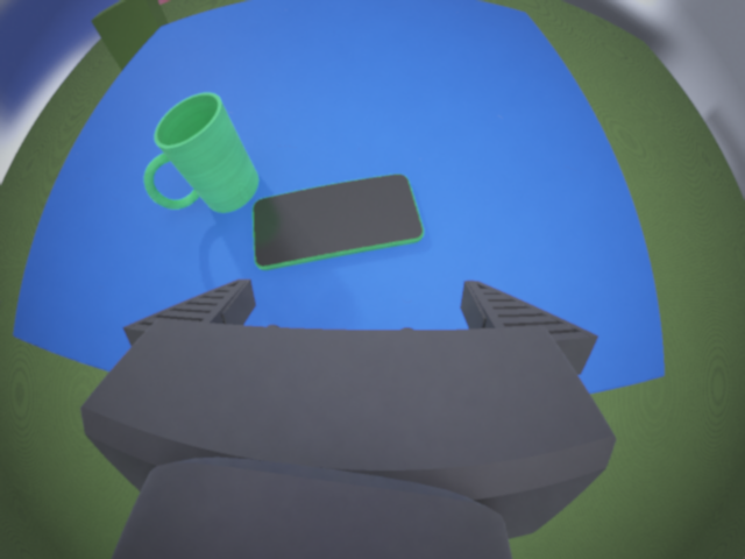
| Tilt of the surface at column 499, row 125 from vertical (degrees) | 90 |
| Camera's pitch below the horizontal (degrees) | 73 |
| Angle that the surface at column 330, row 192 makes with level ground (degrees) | 0 |
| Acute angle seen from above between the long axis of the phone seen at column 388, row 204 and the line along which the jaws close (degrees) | 12 |
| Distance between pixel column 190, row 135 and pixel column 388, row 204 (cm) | 21 |
